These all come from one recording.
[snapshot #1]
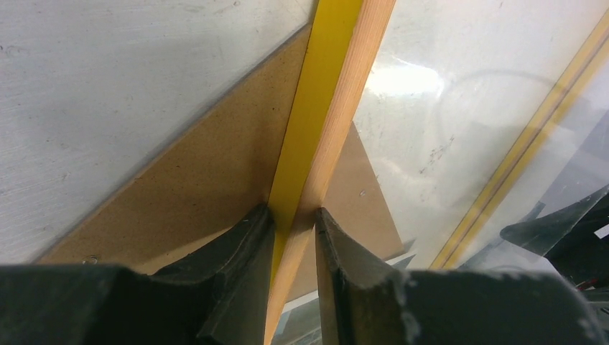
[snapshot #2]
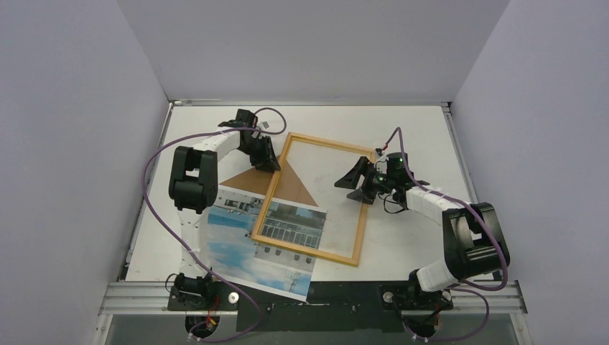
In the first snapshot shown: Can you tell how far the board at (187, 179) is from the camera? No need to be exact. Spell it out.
twelve centimetres
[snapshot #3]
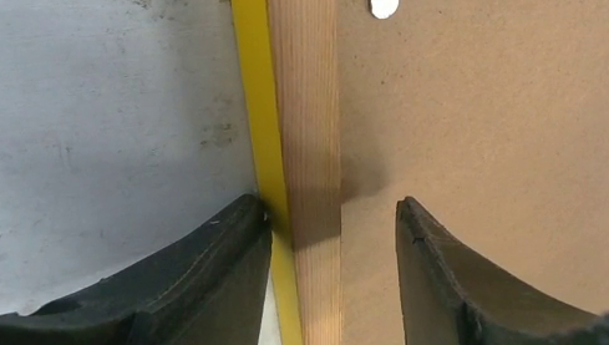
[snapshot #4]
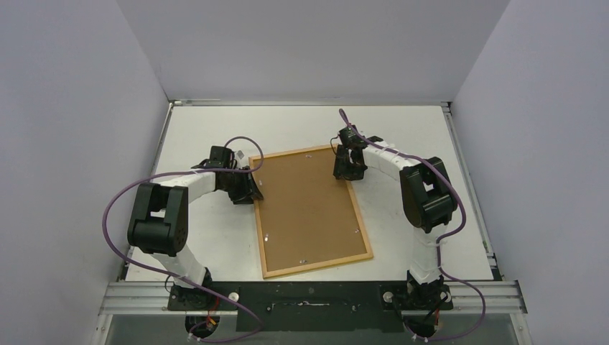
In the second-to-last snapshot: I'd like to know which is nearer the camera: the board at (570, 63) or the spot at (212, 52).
the spot at (212, 52)
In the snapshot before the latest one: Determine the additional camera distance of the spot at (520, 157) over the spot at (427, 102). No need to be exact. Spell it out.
four centimetres
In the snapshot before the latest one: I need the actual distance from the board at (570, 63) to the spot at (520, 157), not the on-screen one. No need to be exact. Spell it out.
four centimetres
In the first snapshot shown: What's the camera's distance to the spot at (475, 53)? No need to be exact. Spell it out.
nineteen centimetres
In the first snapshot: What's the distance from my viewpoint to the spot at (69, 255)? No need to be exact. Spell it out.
eleven centimetres
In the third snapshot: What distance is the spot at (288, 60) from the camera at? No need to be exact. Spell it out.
eleven centimetres
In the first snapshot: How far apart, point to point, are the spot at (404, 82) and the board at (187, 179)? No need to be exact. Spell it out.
twelve centimetres
